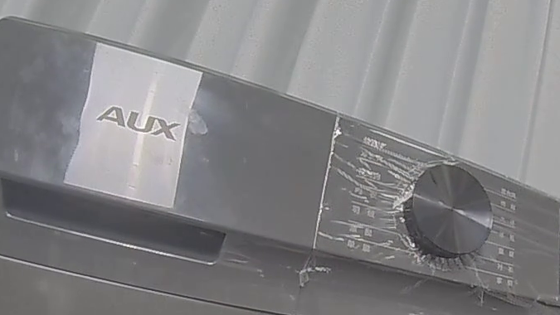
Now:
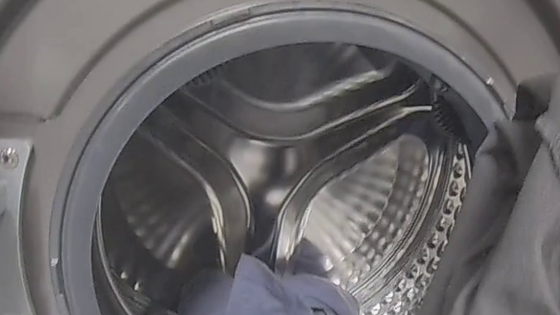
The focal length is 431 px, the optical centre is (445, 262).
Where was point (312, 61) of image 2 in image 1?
out of view
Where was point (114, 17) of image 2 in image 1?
out of view
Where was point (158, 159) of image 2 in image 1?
out of view
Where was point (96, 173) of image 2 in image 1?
out of view
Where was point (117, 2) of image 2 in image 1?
out of view
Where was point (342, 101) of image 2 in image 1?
out of view
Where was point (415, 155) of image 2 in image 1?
out of view
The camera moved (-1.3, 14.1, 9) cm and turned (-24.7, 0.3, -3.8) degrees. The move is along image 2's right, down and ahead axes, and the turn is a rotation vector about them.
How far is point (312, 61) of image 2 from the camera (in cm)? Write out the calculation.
Same point in image 1: out of view, so can't triangulate
Depth by eye ≈ 46.5 cm
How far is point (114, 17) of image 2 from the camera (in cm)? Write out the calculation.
Same point in image 1: out of view, so can't triangulate
Depth by eye ≈ 15.3 cm
